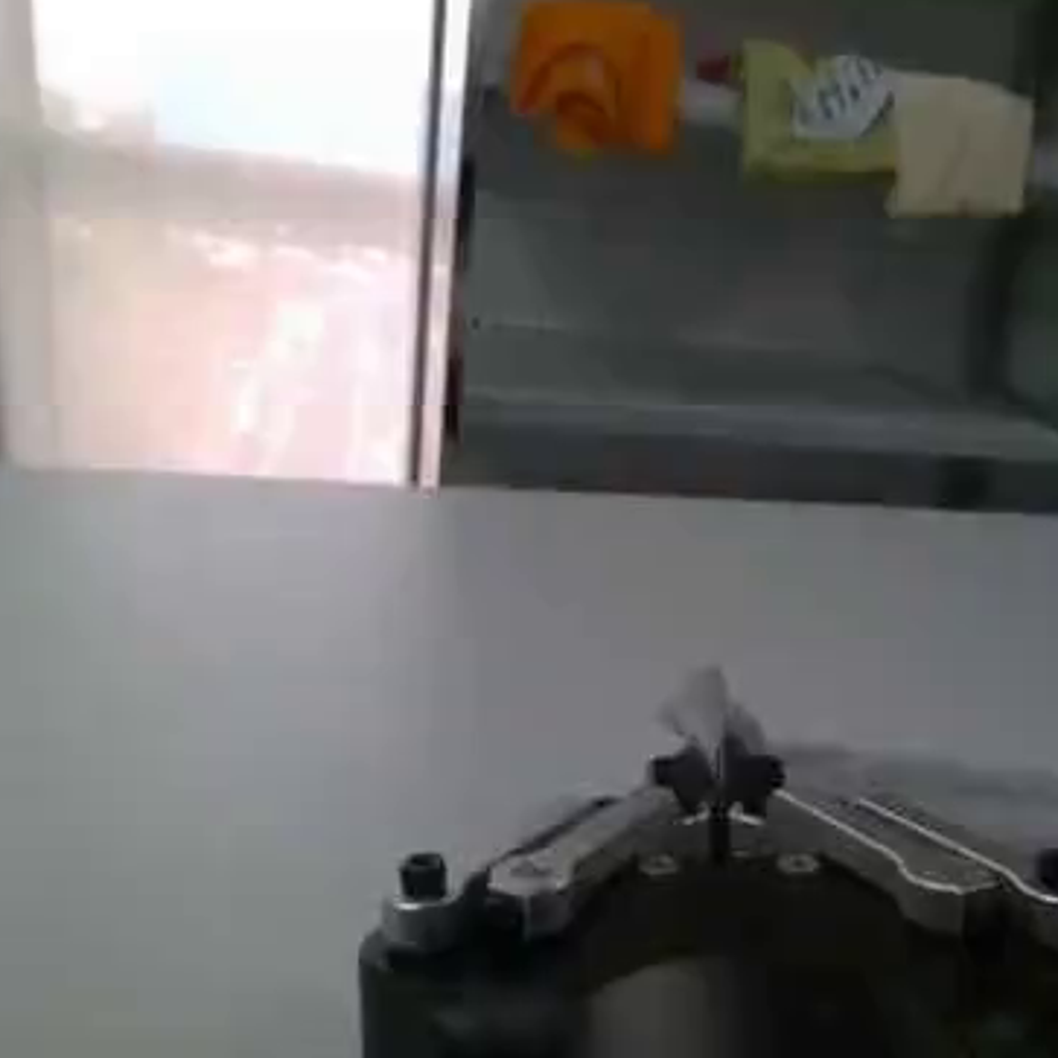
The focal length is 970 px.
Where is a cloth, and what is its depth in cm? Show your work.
Location: (596, 80)
Opposite edges: (511, 75), (680, 75)
Size in pixels = 680 - 511 = 169 px
True size ~ 18.3 cm
Distance from the camera = focal length * true size / size in pixels = 970 * 18.3 / 169 = 105.0 cm
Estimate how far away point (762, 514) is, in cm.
62.6
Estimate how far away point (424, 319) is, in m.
1.405
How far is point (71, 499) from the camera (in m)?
0.494
